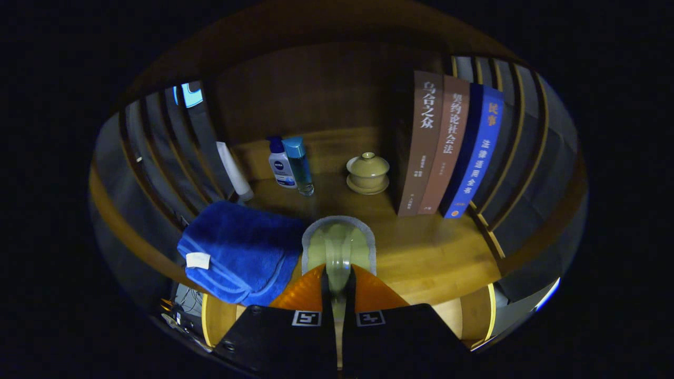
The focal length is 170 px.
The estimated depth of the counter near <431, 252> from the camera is 23.0 centimeters.
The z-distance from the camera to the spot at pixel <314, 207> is 33.6 centimeters.
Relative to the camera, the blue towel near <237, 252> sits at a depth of 19.1 centimeters.
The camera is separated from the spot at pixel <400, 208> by 28.3 centimeters.
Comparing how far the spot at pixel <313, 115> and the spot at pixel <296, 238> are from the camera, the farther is the spot at pixel <313, 115>.
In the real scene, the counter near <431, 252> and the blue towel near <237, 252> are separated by 28.4 centimeters, point to point.
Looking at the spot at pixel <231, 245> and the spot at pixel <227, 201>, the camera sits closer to the spot at pixel <231, 245>.
